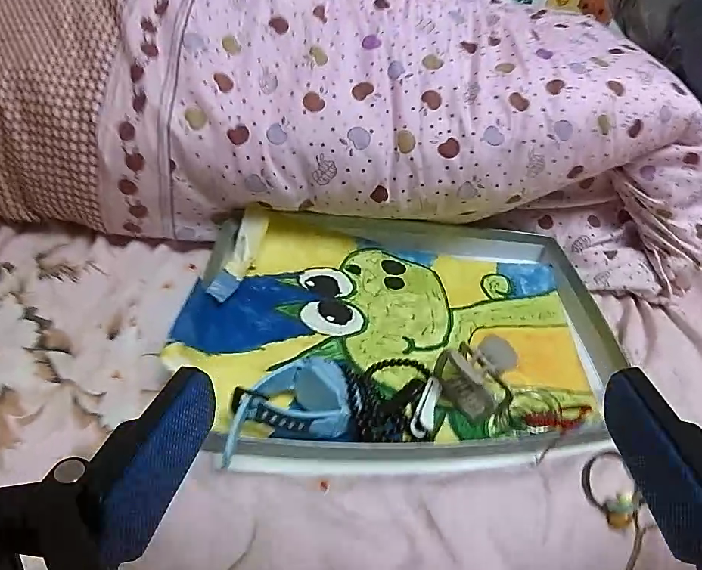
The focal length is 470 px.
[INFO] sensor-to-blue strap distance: 11 inches
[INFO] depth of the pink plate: not visible
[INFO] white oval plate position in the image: not in frame
